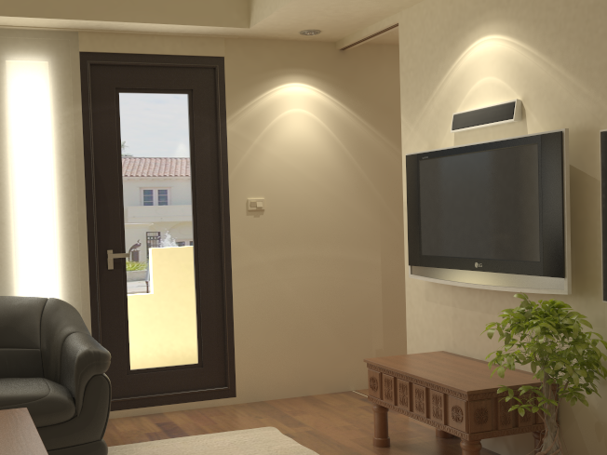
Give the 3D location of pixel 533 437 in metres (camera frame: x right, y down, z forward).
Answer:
(1.17, 1.08, 4.28)

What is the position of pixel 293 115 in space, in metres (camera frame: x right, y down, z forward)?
(-0.07, -0.81, 6.04)

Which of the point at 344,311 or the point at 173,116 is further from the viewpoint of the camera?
the point at 344,311

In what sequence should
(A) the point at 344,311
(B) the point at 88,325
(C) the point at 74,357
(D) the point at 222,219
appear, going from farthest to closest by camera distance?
(A) the point at 344,311
(D) the point at 222,219
(B) the point at 88,325
(C) the point at 74,357

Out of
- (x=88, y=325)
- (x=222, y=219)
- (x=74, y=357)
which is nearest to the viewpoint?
(x=74, y=357)

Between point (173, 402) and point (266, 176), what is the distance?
173 centimetres

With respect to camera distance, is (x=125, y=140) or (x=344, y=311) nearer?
(x=125, y=140)

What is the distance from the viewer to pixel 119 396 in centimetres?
553

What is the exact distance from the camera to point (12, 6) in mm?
4951

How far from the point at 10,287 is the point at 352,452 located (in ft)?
7.89

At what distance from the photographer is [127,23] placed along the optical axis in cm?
527

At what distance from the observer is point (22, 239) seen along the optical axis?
206 inches

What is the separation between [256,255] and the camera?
19.4 feet

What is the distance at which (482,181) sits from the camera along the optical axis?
14.5 ft

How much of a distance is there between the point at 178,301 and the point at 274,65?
182 centimetres

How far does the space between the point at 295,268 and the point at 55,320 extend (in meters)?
1.83

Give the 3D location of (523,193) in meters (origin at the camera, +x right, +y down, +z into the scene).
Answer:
(1.07, -0.17, 4.12)

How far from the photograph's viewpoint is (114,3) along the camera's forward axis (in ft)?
17.1

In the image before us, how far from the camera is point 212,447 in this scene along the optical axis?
15.6 feet

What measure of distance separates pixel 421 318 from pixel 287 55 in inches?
85.1

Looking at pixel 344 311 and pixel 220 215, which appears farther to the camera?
pixel 344 311

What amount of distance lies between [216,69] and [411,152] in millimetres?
1526

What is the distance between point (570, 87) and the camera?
13.0 ft
